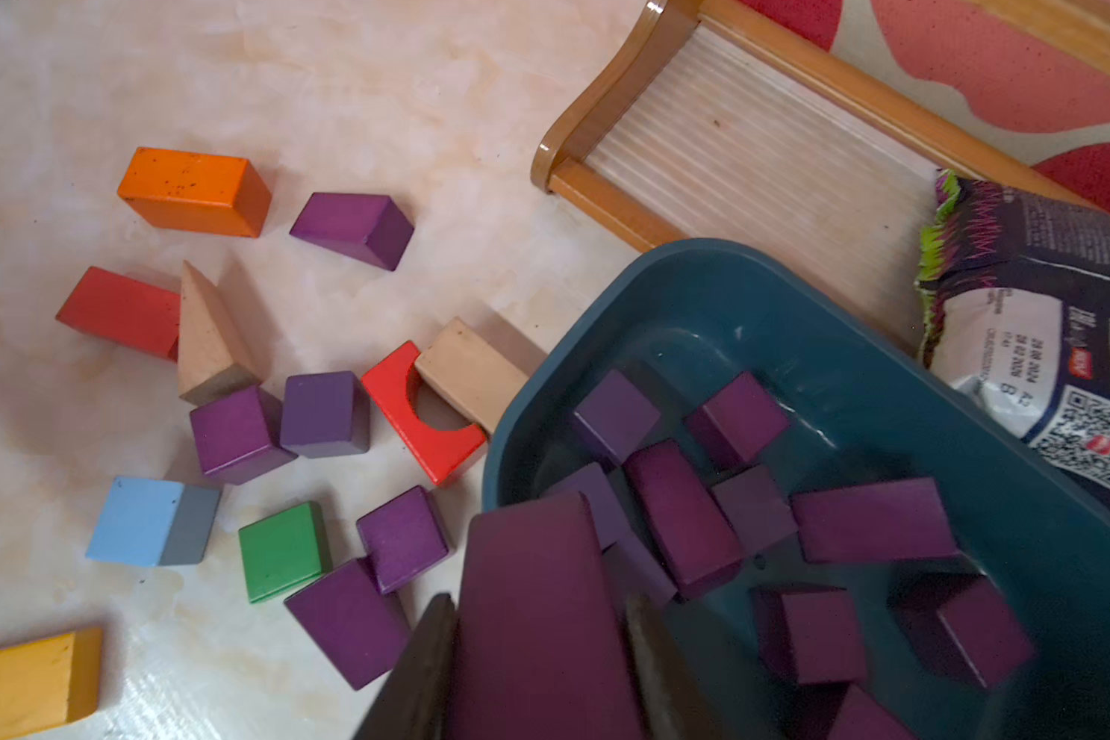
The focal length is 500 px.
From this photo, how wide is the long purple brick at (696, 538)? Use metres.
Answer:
Maybe 0.030 m.
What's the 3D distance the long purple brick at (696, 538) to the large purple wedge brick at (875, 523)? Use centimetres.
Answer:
About 7.7 cm apart.
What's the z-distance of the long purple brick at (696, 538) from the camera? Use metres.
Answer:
Approximately 0.216 m.
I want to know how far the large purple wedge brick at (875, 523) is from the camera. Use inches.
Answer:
Somewhere near 8.5 in.
